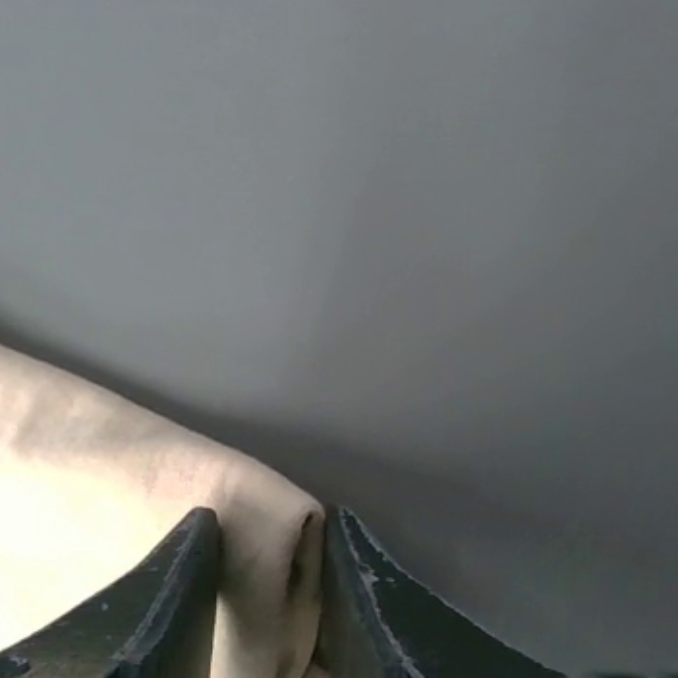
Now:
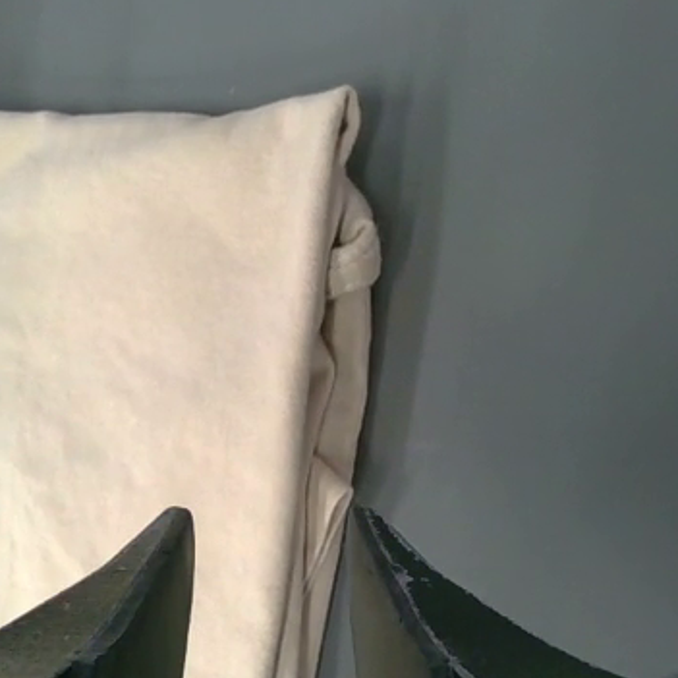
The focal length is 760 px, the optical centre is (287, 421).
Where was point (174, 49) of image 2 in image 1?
out of view
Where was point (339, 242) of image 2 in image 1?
out of view
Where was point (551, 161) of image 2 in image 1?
hidden
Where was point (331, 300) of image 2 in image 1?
out of view
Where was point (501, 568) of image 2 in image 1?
out of view
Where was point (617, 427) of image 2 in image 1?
out of view
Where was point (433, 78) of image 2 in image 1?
hidden
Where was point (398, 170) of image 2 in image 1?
hidden
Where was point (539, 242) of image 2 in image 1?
out of view
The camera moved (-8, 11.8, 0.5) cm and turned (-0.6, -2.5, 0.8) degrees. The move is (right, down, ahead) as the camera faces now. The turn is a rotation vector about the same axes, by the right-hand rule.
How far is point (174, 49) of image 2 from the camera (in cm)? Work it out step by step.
In image 1: out of view, so can't triangulate
Depth by eye ≈ 25.5 cm
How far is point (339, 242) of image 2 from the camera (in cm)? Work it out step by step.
In image 1: out of view, so can't triangulate
Depth by eye ≈ 20.4 cm
